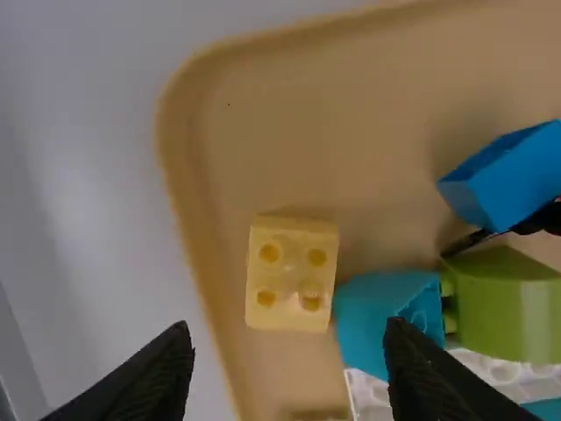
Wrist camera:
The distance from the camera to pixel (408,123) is 0.134 meters.
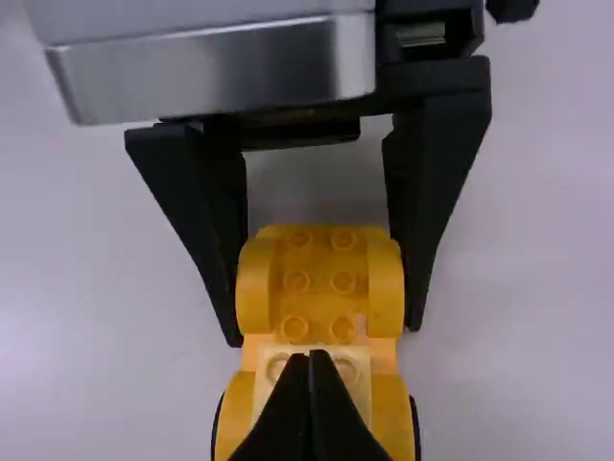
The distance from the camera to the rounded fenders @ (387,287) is 0.110 meters.
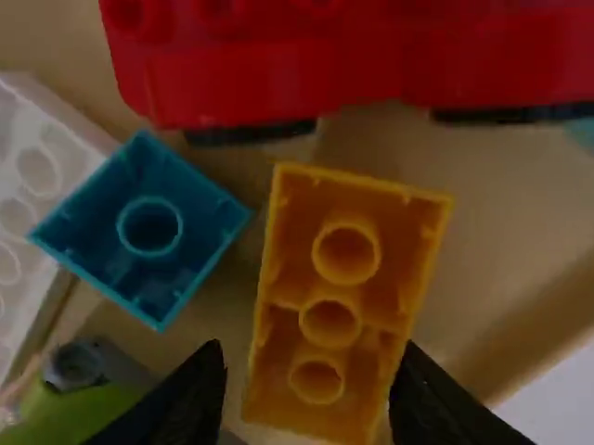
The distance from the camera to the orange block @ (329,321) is 0.078 meters.
